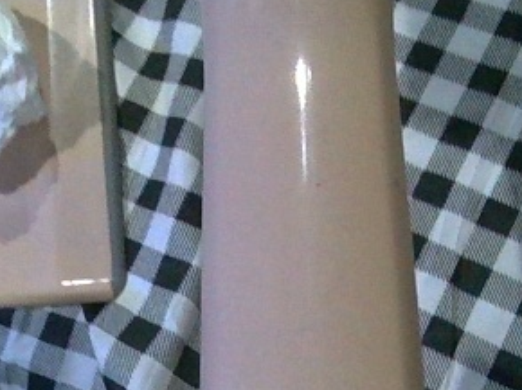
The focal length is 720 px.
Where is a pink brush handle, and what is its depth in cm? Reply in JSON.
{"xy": [308, 301], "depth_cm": 7.5}
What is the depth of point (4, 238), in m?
0.229
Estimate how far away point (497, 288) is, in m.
0.208
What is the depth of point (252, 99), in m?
0.083
